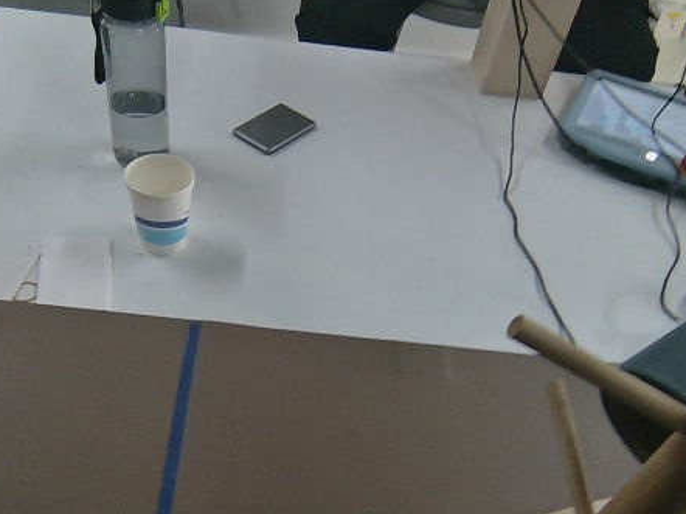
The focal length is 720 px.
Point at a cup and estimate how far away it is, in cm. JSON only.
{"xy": [160, 177], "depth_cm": 69.6}
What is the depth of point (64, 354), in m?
0.582
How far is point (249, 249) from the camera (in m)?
0.749
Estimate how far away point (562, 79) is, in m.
1.074
